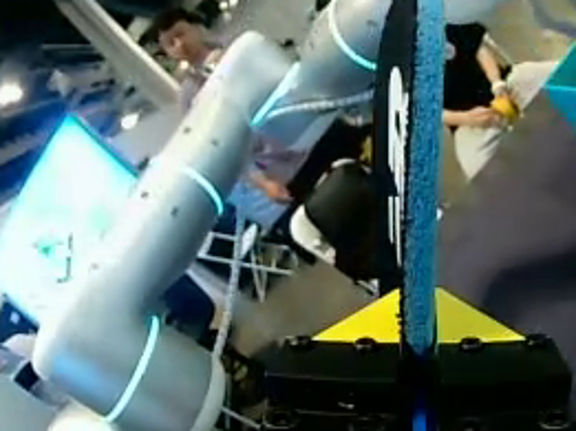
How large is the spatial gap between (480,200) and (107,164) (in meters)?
1.627

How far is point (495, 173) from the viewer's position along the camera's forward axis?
952mm

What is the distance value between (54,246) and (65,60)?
6.060 m

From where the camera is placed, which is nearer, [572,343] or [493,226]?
[572,343]

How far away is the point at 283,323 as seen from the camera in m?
3.486

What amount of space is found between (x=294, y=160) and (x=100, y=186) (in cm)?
91.4

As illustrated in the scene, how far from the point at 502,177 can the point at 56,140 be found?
6.103 ft

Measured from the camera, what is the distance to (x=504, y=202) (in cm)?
86.6

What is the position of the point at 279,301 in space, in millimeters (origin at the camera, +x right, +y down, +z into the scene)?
(-94, 708, 3817)

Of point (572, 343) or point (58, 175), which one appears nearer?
point (572, 343)

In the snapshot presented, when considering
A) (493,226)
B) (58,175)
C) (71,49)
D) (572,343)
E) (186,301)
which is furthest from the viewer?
(71,49)

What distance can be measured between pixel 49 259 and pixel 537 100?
7.205 feet

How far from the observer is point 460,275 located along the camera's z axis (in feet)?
2.814

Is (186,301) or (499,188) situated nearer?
(499,188)

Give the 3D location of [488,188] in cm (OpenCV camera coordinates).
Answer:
(43.2, -5.0, 94.0)

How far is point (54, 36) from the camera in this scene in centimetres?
658.8

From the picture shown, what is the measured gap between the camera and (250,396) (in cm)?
310.4

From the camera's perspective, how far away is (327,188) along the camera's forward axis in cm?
181.6

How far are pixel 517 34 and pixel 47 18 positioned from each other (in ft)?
22.741

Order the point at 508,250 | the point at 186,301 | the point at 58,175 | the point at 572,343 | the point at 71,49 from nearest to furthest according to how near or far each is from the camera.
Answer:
1. the point at 572,343
2. the point at 508,250
3. the point at 58,175
4. the point at 186,301
5. the point at 71,49

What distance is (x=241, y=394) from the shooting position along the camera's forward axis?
10.612ft

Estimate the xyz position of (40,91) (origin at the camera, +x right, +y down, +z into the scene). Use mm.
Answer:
(-4342, -1770, 6959)

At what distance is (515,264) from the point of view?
74.0 cm
